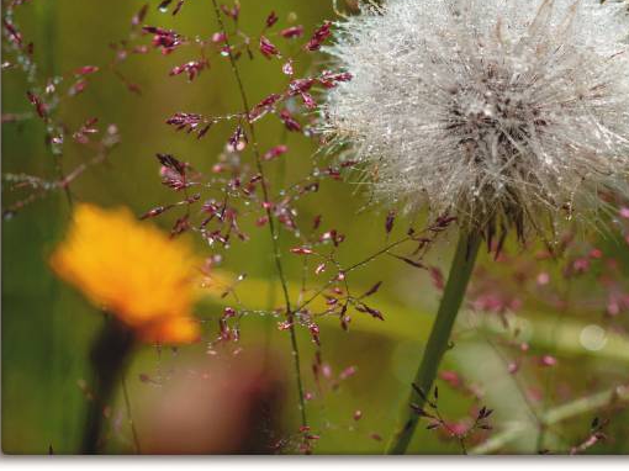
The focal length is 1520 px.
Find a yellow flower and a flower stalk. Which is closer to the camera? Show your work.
Yellow flower: pixel (131, 273), depth ≈ 19.6 cm
Flower stalk: pixel (439, 334), depth ≈ 16.9 cm
Compare the depths: 16.9 < 19.6
Closer to the camera: flower stalk
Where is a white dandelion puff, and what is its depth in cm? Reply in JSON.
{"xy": [502, 81], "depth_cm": 16.5}
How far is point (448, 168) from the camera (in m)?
0.164
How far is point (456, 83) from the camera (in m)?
0.166
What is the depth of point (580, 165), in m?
0.166
